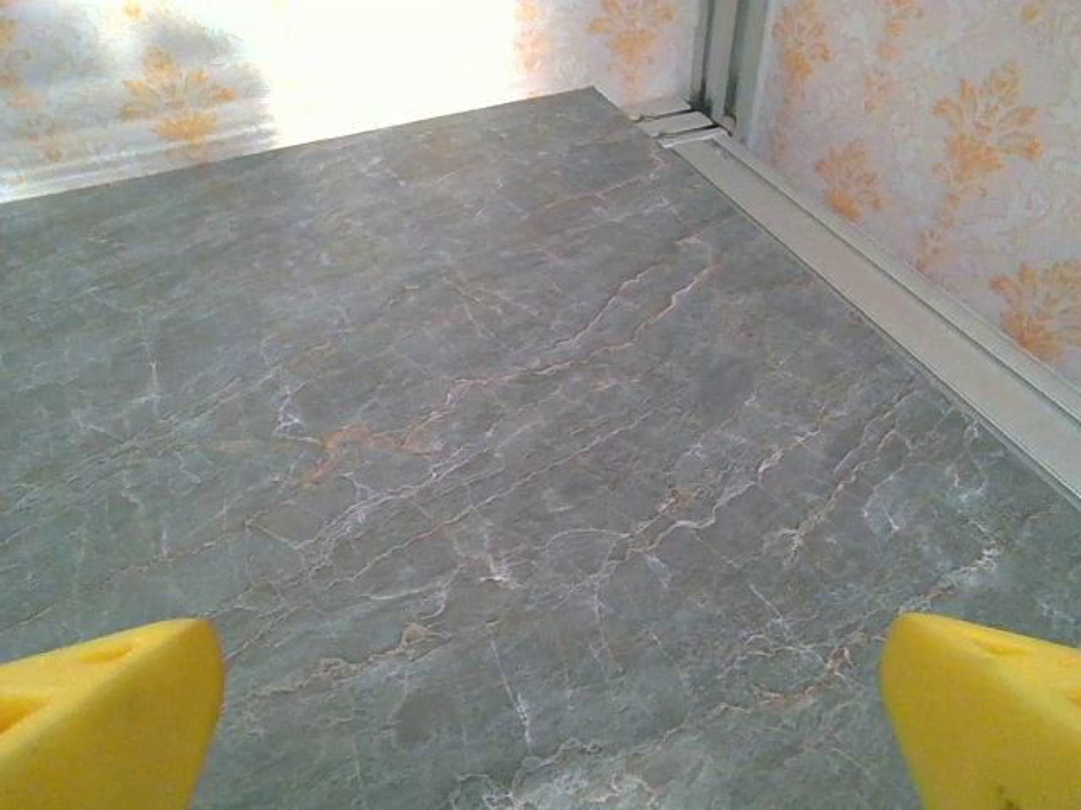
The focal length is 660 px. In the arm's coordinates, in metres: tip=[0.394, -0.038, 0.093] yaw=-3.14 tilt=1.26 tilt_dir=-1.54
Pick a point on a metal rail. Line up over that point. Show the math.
Metal rail: pixel (879, 289)
Going straight down, the gripper lands at: (575, 806)
Gap right in the picture ≈ 0.147 m
Gap up in the picture ≈ 0.213 m
Picture right, in the arm's axes = (cos(yaw), sin(yaw)) = (cos(-3.14), sin(-3.14)) = (-1.000, -0.002)
Picture up, in the arm's axes = (-sin(yaw), cos(yaw)) = (0.002, -1.000)
Move = gap right × picture right + gap up × picture up = 0.147 × (-1.000, -0.002) + 0.213 × (0.002, -1.000) = (-0.147, -0.213) m
Goal = tip + move = (0.394, -0.038) + (-0.147, -0.213) = (0.247, -0.251) m
Distance to move = √((-0.147)² + (-0.213)²) = 0.259 m
Lined up already (within 0.02 m)? 0.259 ≥ 0.02, so no
